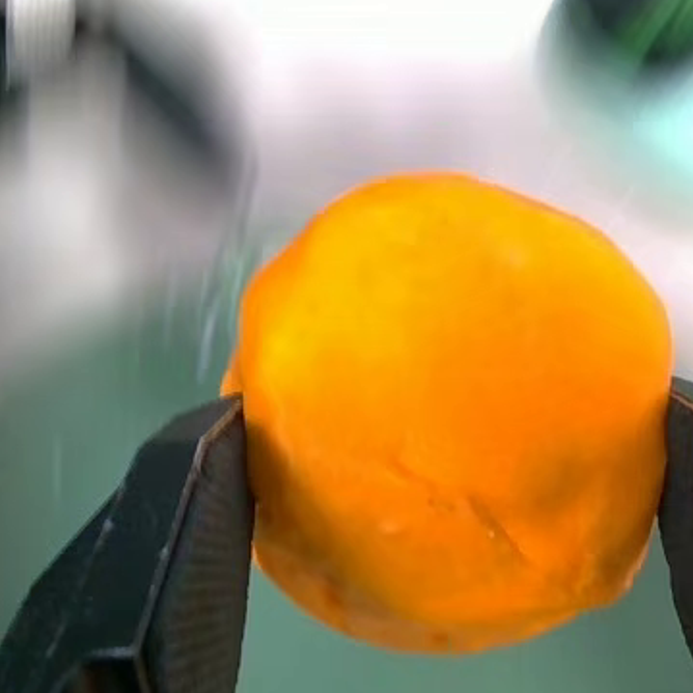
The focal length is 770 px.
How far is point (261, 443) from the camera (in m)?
0.090
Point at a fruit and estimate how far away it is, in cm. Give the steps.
Position in the image: (452, 365)
Endpoints: (447, 174), (447, 651)
Size in pixels = 651 - 174 = 477 px
Physical size ≈ 5.6 cm
Distance = focal length * physical size / size in pixels = 770 * 5.6 / 477 = 9.0 cm
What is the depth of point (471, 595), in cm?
8.3
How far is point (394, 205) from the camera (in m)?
0.091
